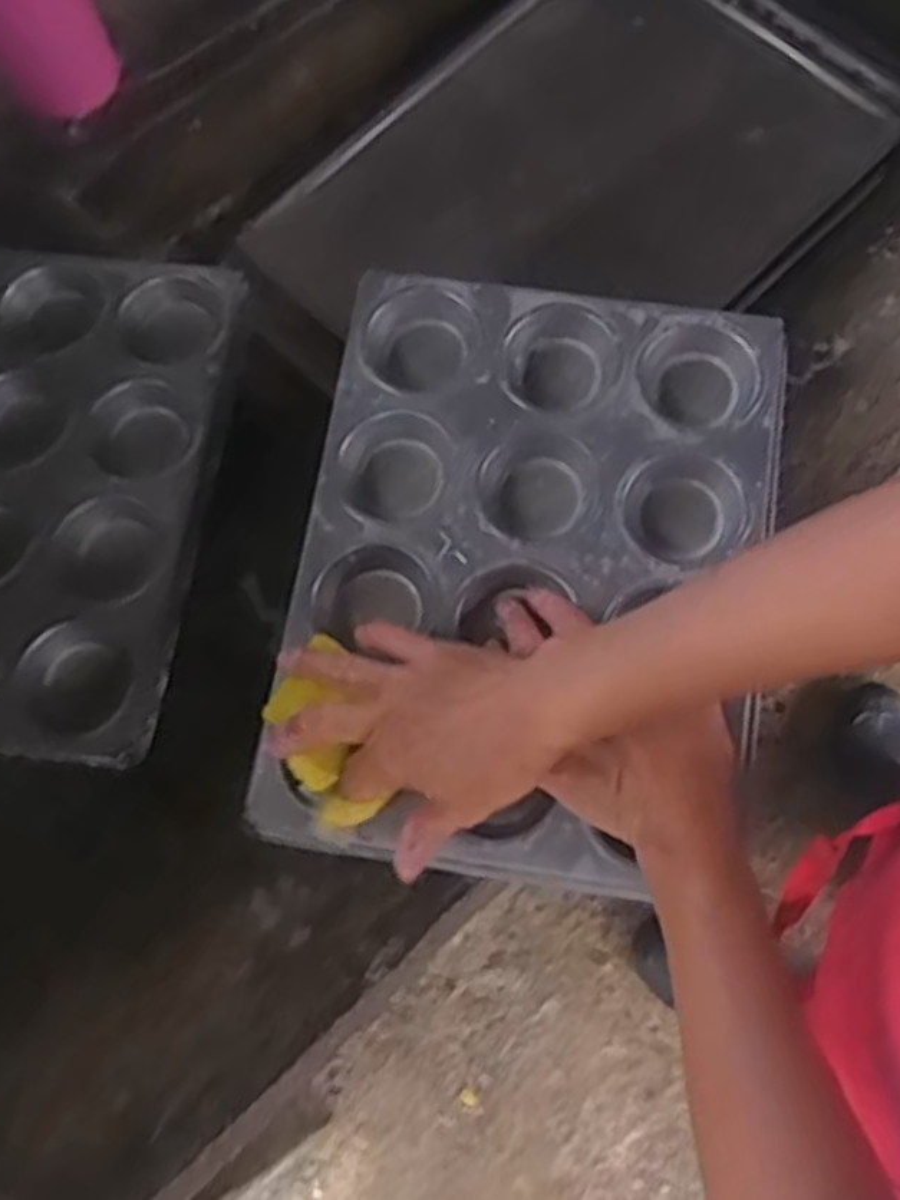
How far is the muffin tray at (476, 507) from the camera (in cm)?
53.8
